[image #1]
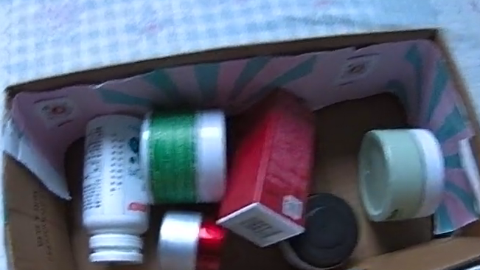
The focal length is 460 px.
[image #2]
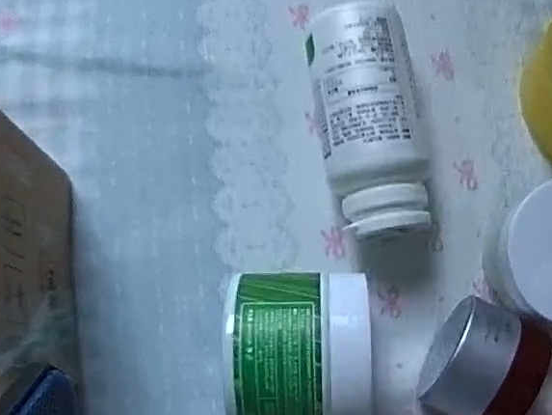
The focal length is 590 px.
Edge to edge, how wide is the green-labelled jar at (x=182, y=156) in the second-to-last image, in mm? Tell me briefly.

Approximately 54 millimeters.

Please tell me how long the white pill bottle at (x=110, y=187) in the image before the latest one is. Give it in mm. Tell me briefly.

close to 100 millimeters

